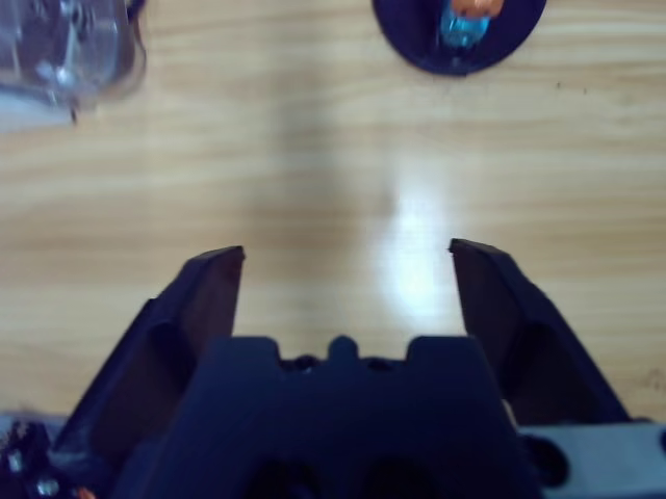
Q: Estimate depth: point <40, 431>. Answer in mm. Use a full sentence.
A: The camera is separated from point <40, 431> by 304 mm.
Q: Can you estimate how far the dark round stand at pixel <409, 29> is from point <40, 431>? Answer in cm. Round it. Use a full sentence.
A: Taking depth into account, point <40, 431> and the dark round stand at pixel <409, 29> are 49 cm apart.
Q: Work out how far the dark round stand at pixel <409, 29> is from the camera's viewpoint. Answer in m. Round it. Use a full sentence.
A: The distance between the lens and the dark round stand at pixel <409, 29> is 0.20 m.
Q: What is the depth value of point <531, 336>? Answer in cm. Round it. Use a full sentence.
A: The depth of point <531, 336> is 7 cm.
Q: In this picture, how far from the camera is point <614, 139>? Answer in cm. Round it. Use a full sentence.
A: The depth of point <614, 139> is 21 cm.
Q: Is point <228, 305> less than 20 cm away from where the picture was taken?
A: Yes
